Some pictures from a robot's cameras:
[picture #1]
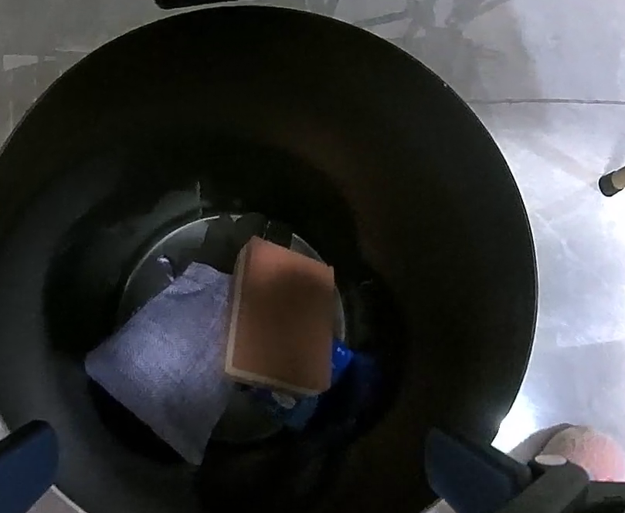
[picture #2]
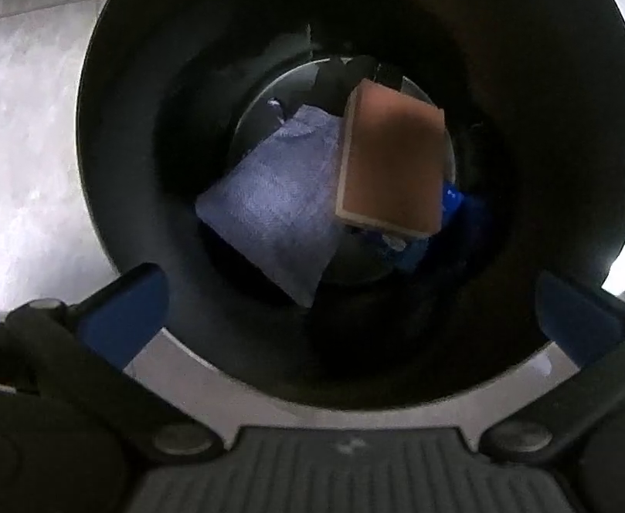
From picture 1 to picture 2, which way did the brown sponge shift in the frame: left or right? Right
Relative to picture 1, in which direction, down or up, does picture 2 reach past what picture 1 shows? Down
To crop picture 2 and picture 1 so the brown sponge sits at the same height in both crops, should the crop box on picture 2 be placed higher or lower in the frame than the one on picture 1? Higher
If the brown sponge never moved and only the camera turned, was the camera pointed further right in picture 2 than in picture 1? No
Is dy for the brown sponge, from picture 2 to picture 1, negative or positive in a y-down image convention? Positive
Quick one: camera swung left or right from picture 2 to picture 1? Right
